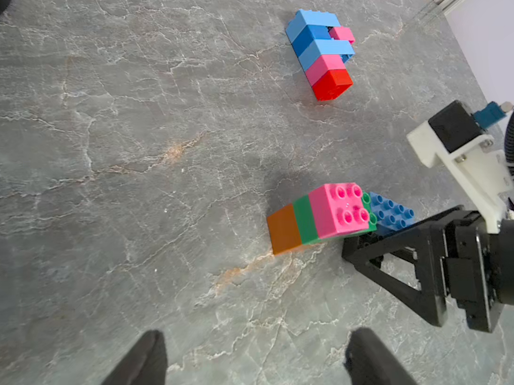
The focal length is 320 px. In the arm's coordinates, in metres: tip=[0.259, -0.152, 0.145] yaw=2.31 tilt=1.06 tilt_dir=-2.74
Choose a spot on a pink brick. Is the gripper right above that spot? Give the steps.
Pink brick: at (337, 208)
Spot straight below the gripper: (145, 351)
Gap right in the image ≈ 0.096 m
Gap up in the image ≈ 0.079 m
Image right, in the arm's axes = (cos(yaw), sin(yaw)) = (cos(2.31), sin(2.31)) = (-0.674, 0.739)
Image up, in the arm's axes = (-sin(yaw), cos(yaw)) = (-0.739, -0.674)
Move = gap right * image right + gap up * image up = 0.096 * (-0.674, 0.739) + 0.079 * (-0.739, -0.674) = (-0.123, 0.018) m
Goal = tip + move = (0.259, -0.152) + (-0.123, 0.018) = (0.136, -0.134) m
Length of the move = sqrt((-0.123)^2 + 0.018^2) = 0.124 m
Lined up (within 0.02 m)? 0.124 >= 0.02, so no
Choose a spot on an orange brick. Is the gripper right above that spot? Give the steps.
Orange brick: at (281, 222)
Spot straight below the gripper: (145, 351)
Gap right in the image ≈ 0.089 m
Gap up in the image ≈ 0.086 m
Image right, in the arm's axes = (cos(yaw), sin(yaw)) = (cos(2.31), sin(2.31)) = (-0.674, 0.739)
Image up, in the arm's axes = (-sin(yaw), cos(yaw)) = (-0.739, -0.674)
Move = gap right * image right + gap up * image up = 0.089 * (-0.674, 0.739) + 0.086 * (-0.739, -0.674) = (-0.124, 0.008) m
Goal = tip + move = (0.259, -0.152) + (-0.124, 0.008) = (0.135, -0.144) m
Length of the move = sqrt((-0.124)^2 + 0.008^2) = 0.124 m
Lined up (within 0.02 m)? 0.124 >= 0.02, so no
